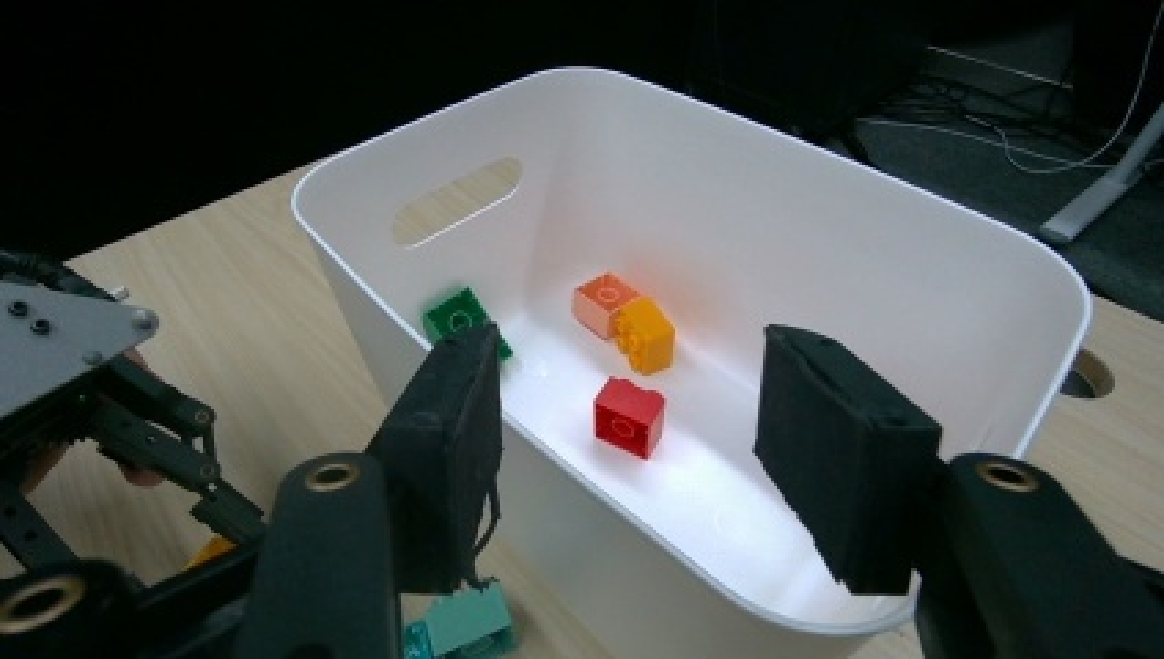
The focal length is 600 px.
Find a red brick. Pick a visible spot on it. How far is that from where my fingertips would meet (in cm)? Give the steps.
Where the fingertips would meet: at (628, 363), depth ≈ 11.2 cm
Red brick: at (630, 413), depth ≈ 29.7 cm
Ahead = object depth - fingertip depth = 29.7 - 11.2 = 18.5 cm
Right of the fingertips ≈ 1.5 cm
Down from the fingertips ≈ 3.6 cm
Total distance = sqrt(ahead^2 + right^2 + down^2) = sqrt(18.5^2 + 1.5^2 + 3.6^2) = 18.9 cm
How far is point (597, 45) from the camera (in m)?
1.443
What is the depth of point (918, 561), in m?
0.075
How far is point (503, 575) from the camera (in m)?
0.276
